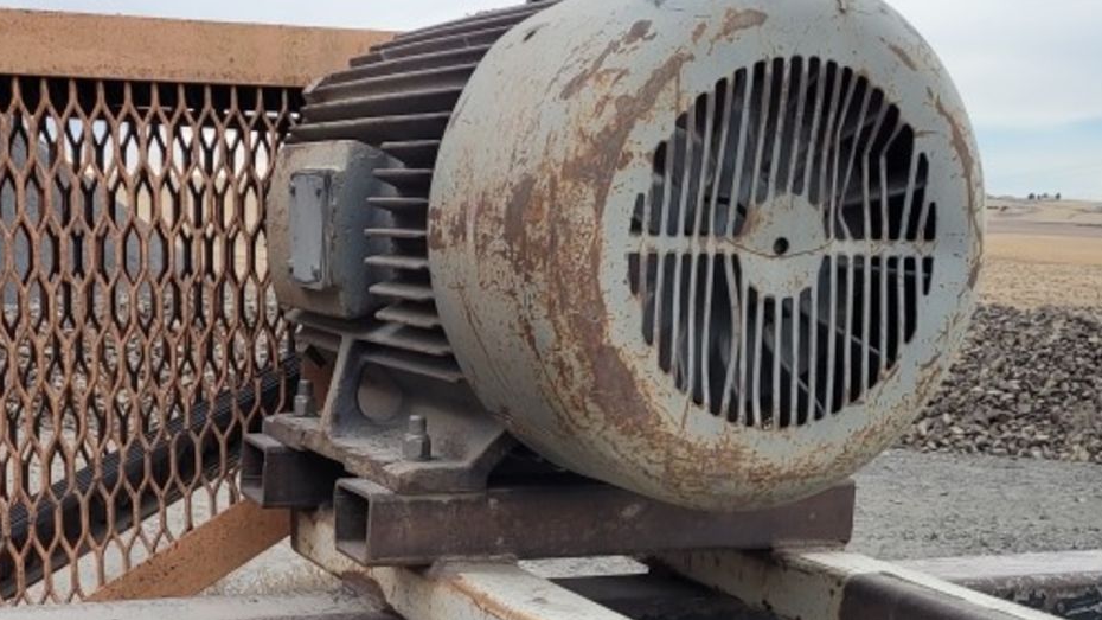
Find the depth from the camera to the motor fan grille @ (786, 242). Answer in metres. 1.93 m.
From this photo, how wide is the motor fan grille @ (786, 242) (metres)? 0.26 m.
